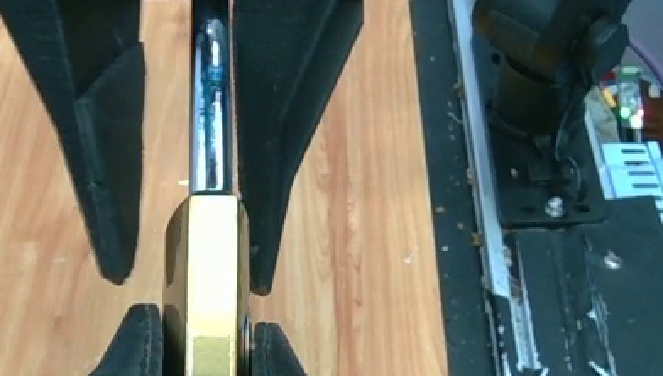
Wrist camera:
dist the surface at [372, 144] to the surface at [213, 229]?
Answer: Approximately 46.0 centimetres.
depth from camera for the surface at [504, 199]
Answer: Approximately 53.3 centimetres.
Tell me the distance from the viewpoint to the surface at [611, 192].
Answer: Approximately 54.1 centimetres.
